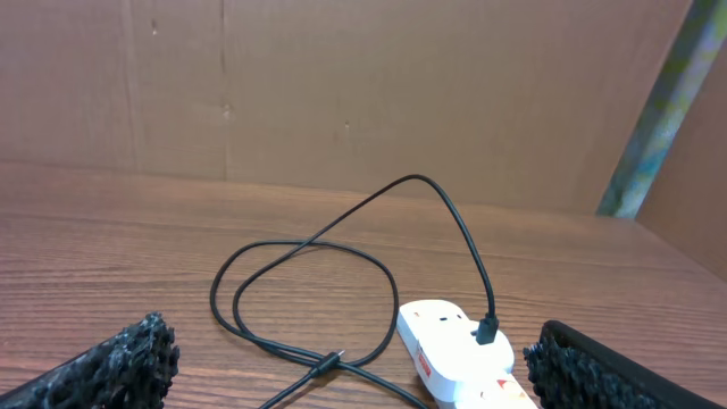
Is the point at (x=304, y=309) set back farther from the camera than the point at (x=352, y=201)? Answer: no
Compute the depth of the point at (x=116, y=53) in camera coordinates. Give it in millimeters. Answer: 541 millimeters
Given the point at (x=625, y=23) and the point at (x=85, y=294), return the one farther from the camera. Answer: the point at (x=625, y=23)
Could you estimate how far the point at (x=341, y=114) is from the camera? Give it in millimeters. Answer: 584 millimeters
Camera-to-point at (x=38, y=97) range? Give it in millimeters. Answer: 563 millimeters
need distance the point at (x=85, y=294) to the point at (x=341, y=114)
Give it in millimeters. Answer: 401 millimeters
